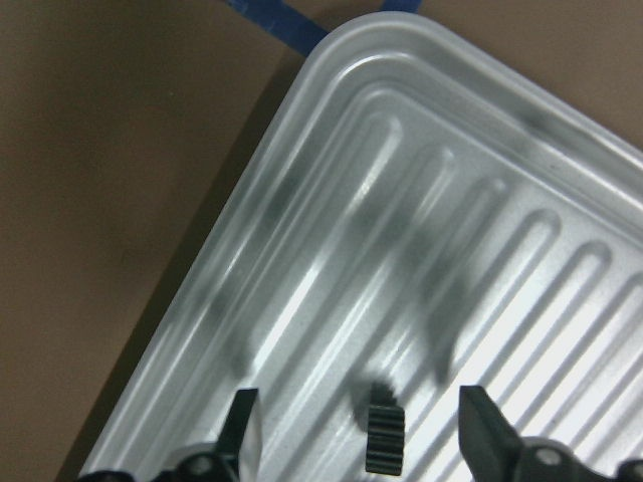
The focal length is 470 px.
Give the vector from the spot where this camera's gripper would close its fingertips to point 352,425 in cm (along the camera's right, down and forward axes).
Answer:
(-0.1, 0.9, 1.0)

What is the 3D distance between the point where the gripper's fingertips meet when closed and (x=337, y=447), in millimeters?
23

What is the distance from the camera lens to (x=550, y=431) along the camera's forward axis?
0.167m

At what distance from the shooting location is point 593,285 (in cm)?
15.6

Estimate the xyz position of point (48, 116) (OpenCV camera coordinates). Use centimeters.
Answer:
(-9.1, -4.1, 15.5)

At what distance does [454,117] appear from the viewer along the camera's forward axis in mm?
148

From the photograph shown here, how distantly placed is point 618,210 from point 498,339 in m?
0.057

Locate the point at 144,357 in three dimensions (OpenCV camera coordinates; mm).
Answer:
(-63, 41, 164)

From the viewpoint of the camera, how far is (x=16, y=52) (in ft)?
0.496

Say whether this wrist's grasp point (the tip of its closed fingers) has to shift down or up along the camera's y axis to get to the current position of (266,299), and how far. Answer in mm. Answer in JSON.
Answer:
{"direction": "up", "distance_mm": 37}

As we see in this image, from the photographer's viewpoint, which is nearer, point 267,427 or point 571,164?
point 571,164

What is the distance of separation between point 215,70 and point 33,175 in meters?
0.072

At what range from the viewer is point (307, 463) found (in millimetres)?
174

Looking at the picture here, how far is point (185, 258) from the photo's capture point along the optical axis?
6.39 inches

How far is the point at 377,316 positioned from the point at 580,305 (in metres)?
0.068

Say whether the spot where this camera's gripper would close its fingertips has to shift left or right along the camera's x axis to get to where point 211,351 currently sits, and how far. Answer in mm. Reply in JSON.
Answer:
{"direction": "left", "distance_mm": 52}

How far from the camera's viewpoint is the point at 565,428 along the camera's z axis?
6.56 inches

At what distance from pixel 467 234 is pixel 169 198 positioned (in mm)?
101

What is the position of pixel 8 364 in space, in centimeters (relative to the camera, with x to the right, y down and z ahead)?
(-11.7, 4.6, 17.3)

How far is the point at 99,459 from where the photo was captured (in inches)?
6.88

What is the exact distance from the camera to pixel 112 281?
0.165 meters

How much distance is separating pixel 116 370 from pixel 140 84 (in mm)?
102

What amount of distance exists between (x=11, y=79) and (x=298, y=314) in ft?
0.405

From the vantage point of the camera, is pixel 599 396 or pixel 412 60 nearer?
pixel 412 60
